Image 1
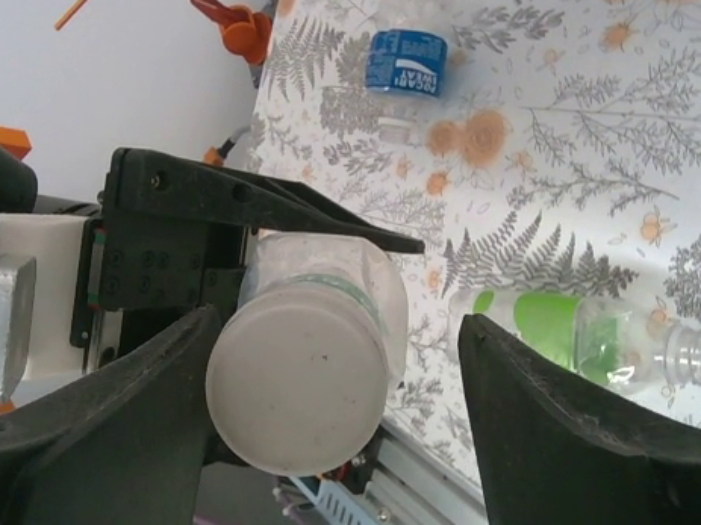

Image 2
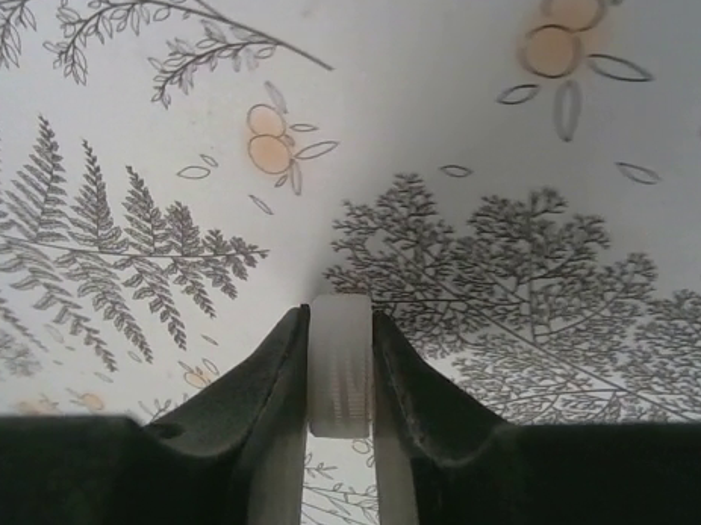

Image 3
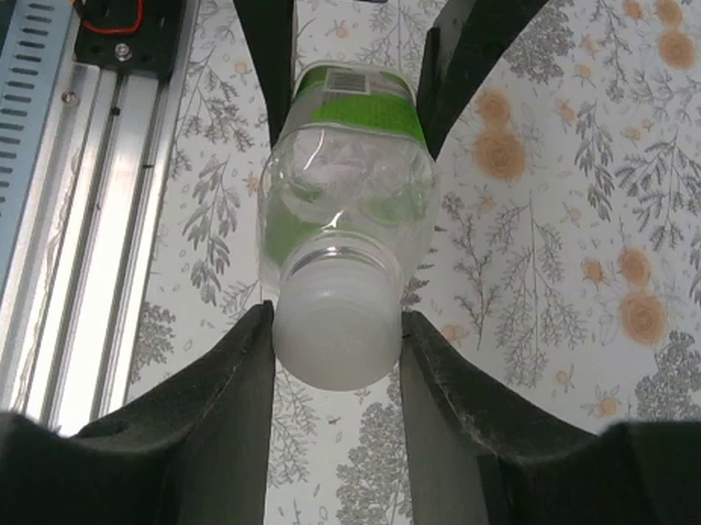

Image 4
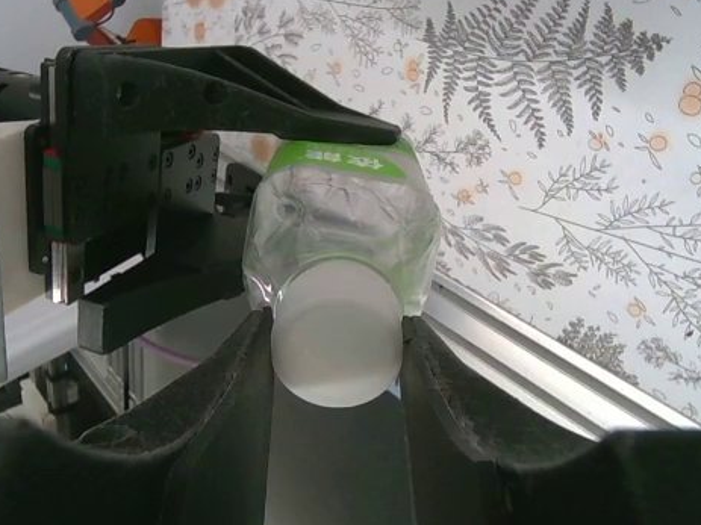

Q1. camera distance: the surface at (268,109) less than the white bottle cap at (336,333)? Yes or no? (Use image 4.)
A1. no

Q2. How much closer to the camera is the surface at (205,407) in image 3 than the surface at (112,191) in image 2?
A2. 6.9 cm

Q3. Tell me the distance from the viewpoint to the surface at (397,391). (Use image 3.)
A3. 42.3 cm

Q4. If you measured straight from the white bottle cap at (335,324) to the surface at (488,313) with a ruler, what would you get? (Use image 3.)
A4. 33.0 cm

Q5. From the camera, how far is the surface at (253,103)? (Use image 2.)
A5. 12.5 cm

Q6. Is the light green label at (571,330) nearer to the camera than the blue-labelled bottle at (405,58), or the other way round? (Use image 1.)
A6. the light green label

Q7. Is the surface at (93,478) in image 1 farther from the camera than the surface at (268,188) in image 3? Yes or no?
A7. no

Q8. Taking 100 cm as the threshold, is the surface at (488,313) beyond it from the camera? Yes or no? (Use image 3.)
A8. no

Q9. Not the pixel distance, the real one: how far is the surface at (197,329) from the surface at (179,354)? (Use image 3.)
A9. 2.1 cm

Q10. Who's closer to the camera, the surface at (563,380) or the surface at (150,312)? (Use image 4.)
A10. the surface at (150,312)

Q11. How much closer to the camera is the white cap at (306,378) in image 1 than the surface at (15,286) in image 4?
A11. 6.2 cm

